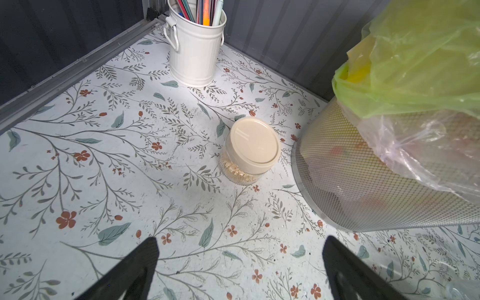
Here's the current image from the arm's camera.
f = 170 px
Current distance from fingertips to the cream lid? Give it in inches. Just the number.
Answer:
6.0
